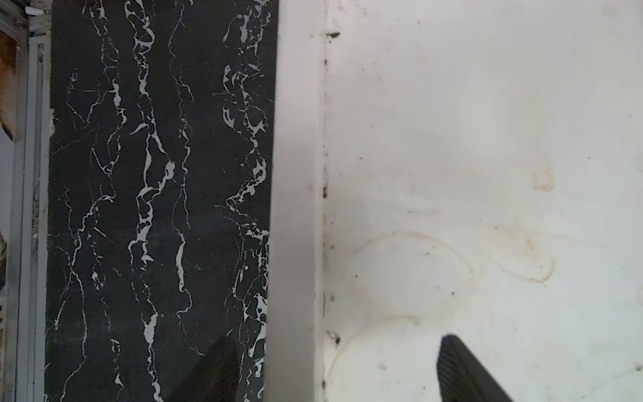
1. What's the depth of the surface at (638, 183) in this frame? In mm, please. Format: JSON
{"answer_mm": 135}
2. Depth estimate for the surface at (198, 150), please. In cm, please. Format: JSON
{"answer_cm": 40.0}
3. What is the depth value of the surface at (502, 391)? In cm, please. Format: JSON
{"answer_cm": 7.4}
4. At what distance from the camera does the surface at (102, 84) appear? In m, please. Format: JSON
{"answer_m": 0.415}
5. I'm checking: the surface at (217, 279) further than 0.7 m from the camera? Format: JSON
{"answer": false}
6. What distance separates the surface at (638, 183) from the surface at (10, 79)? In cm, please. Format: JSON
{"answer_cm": 65.5}
